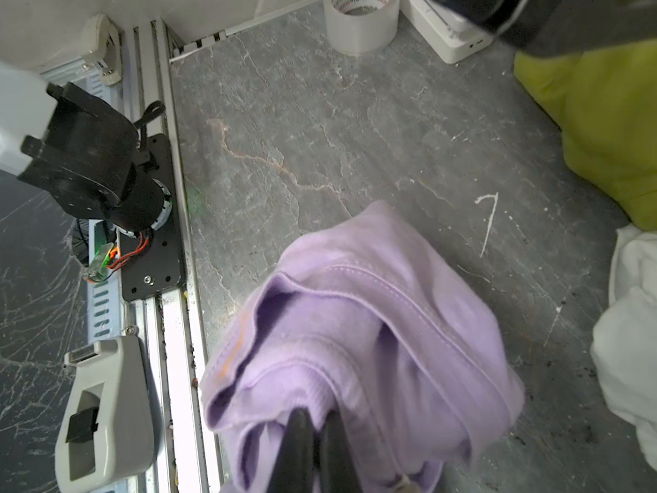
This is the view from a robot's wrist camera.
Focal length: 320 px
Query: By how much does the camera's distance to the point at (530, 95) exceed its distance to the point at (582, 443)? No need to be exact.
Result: 9 centimetres.
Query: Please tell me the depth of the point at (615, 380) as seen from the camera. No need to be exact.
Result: 25 centimetres.
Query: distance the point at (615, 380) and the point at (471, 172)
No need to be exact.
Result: 21 centimetres.
